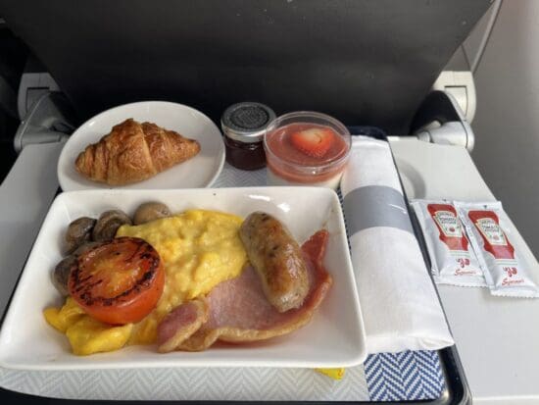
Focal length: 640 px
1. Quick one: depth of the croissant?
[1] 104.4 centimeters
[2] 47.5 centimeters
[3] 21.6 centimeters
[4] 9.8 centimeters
2
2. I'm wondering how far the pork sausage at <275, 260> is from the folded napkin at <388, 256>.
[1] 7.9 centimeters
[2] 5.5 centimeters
1
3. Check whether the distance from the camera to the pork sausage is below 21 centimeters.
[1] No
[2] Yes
1
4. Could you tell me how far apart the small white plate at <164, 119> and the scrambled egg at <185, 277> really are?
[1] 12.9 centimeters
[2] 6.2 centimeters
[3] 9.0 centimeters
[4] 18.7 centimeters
4
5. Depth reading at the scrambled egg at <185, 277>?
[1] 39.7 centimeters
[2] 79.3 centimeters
1
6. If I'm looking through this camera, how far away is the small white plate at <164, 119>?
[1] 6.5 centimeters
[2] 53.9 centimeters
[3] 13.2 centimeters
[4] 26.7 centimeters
2
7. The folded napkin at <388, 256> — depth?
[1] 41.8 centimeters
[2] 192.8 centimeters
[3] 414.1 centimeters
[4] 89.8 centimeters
1
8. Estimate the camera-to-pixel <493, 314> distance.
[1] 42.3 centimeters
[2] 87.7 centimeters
1
